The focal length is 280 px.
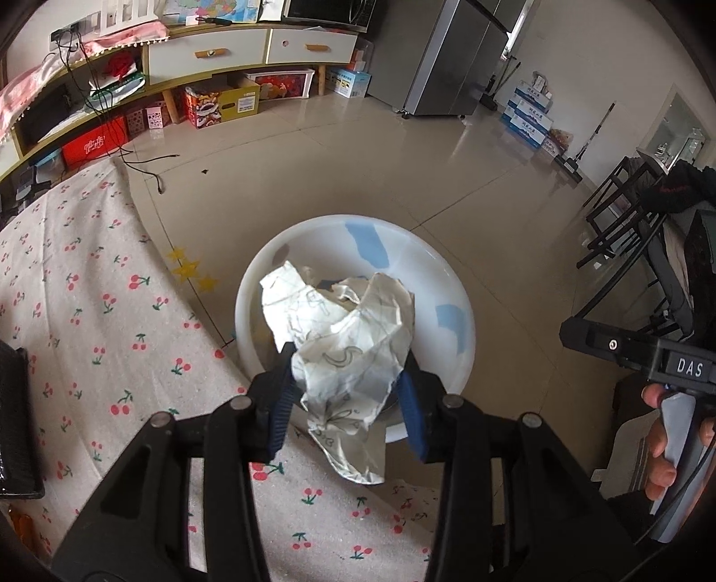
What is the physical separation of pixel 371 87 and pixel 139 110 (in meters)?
1.19

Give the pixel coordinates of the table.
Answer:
(90, 314)

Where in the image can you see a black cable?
(151,161)

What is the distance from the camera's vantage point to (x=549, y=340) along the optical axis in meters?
0.65

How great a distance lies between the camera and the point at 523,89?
190.7cm

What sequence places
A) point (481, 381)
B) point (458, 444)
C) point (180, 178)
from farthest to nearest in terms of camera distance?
point (180, 178)
point (481, 381)
point (458, 444)

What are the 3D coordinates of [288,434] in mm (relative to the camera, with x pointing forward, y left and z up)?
(134, 32, -85)

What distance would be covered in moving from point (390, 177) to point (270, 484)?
893mm

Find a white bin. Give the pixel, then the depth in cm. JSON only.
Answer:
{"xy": [244, 305], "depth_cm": 17.9}

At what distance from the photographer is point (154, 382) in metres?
0.12

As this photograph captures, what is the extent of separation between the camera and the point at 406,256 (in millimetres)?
261

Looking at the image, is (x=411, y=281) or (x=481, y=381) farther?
(x=481, y=381)

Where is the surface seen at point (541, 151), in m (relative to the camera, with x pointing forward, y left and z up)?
(2.013, -1.957, 1.301)

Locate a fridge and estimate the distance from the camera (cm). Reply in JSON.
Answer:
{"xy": [452, 58], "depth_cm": 98.2}

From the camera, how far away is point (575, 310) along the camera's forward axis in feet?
2.50

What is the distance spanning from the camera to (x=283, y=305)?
0.382 feet

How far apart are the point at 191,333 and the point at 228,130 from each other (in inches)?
37.73

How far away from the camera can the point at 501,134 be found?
5.708ft

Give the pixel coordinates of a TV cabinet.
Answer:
(210, 54)

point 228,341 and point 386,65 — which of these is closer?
point 228,341

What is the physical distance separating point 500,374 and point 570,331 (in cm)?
52.5

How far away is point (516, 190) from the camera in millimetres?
1134
